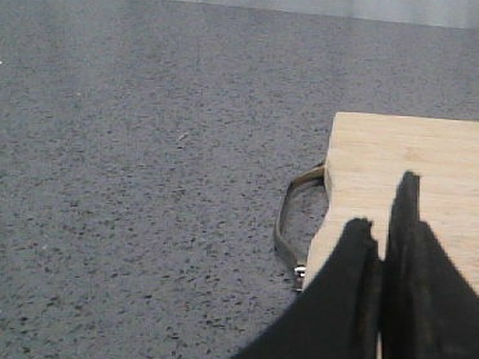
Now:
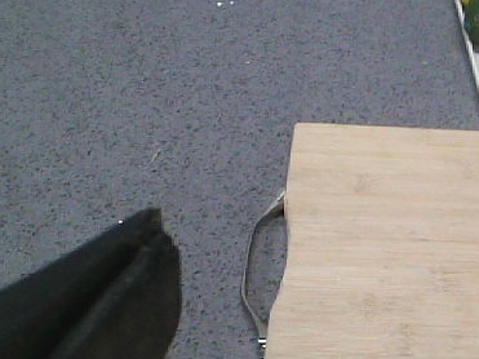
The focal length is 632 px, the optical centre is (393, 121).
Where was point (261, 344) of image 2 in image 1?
[299, 273]
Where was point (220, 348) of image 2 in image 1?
[246, 285]
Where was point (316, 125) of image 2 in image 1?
[358, 114]
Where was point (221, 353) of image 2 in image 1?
[248, 289]
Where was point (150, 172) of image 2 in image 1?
[175, 148]
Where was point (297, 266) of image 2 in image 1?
[342, 207]
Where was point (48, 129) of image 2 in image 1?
[68, 116]
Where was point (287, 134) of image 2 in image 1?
[325, 129]
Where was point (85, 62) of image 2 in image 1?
[116, 77]
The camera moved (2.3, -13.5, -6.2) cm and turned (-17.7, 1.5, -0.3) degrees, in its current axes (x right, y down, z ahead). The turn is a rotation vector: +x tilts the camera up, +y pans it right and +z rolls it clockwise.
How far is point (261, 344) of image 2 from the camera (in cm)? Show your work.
In image 1: (299, 273)
Lens distortion: small
Corrected for the turn = (299, 273) rotated by (17.7, -1.5, 0.3) degrees = (284, 75)
Shift in y = 75 - 344 = -269 px
Pixels from centre = 75 - 121 = -46 px
Depth = (focal length * move down - pixels from centre * move ahead) / shift = (632 * (-13.5) - (-46) * (-6.2)) / (-269) = (-8532 - 285.2) / (-269) = -8817.2 / (-269) = 32.8 cm
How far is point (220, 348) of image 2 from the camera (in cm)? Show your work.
In image 1: (246, 285)
Lens distortion: small
Corrected for the turn = (246, 285) rotated by (17.7, -1.5, 0.3) degrees = (233, 86)
Shift in y = 86 - 348 = -262 px
Pixels from centre = 86 - 121 = -35 px
Depth = (focal length * move down - pixels from centre * move ahead) / shift = (632 * (-13.5) - (-35) * (-6.2)) / (-262) = (-8532 - 217) / (-262) = -8749 / (-262) = 33.4 cm
